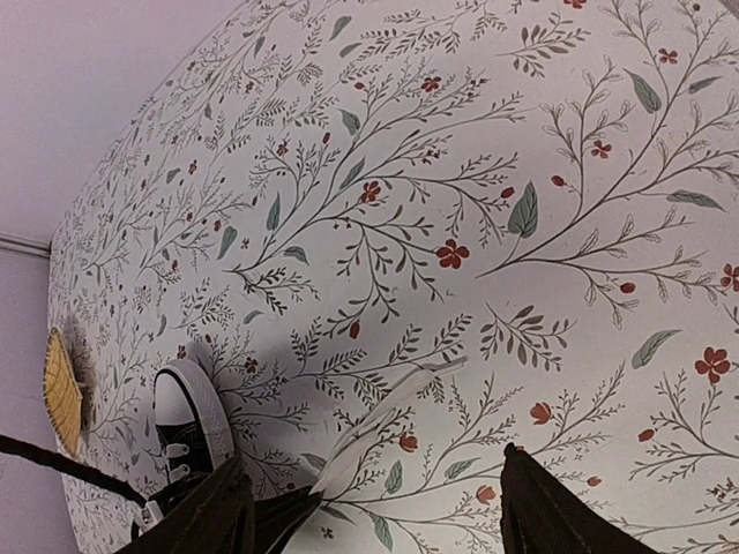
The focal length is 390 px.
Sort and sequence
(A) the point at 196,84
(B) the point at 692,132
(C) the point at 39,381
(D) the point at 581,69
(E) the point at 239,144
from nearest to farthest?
1. (B) the point at 692,132
2. (D) the point at 581,69
3. (E) the point at 239,144
4. (A) the point at 196,84
5. (C) the point at 39,381

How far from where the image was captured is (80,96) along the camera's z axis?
46.1cm

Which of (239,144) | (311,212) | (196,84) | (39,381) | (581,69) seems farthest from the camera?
(39,381)

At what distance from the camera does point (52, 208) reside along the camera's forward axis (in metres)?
0.651

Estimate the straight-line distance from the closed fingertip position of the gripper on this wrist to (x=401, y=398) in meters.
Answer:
0.139

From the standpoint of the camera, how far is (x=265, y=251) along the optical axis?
1.014 ft

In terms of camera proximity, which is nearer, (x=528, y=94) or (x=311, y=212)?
(x=528, y=94)

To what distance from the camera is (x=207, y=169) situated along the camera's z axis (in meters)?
0.378

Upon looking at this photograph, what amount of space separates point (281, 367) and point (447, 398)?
0.128 metres

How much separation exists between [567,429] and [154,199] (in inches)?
19.08

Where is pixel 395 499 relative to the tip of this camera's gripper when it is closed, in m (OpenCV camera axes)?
(0.014, 0.088, 0.125)

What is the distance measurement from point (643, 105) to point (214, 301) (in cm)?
36.0

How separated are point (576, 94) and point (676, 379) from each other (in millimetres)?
172

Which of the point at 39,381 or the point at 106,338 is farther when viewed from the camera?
the point at 39,381

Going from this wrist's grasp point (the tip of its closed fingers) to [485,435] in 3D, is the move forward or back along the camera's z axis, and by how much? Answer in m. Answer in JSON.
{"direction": "forward", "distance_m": 0.107}

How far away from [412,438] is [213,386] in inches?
6.94

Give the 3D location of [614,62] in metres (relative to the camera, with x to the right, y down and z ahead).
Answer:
(0.153, -0.133, 0.189)

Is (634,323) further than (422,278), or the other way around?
(422,278)

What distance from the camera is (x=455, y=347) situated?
218 mm

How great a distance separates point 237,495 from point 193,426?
0.227 m

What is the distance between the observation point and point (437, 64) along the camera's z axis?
0.837 feet

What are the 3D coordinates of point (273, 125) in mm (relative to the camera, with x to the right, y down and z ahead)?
(-89, -136, 334)

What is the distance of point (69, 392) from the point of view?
1.670 ft

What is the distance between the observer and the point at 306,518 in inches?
9.27

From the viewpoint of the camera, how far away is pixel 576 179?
19.6cm

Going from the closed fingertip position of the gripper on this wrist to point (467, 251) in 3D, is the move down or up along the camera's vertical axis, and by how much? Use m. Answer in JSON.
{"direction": "up", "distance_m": 0.066}

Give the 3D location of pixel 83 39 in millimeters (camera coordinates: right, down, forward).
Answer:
(-402, -329, 380)
